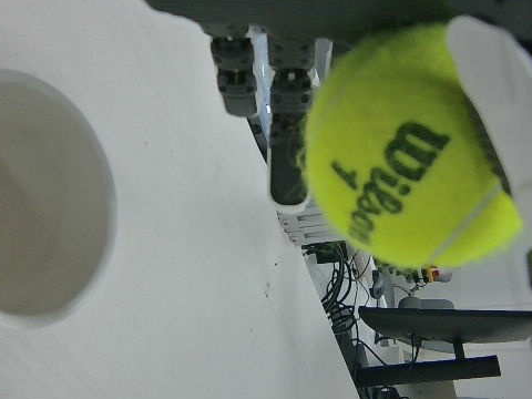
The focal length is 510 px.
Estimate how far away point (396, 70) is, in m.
0.10
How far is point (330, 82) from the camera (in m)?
0.11
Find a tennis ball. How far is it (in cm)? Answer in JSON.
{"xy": [409, 150], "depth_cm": 10.1}
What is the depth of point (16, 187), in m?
0.25
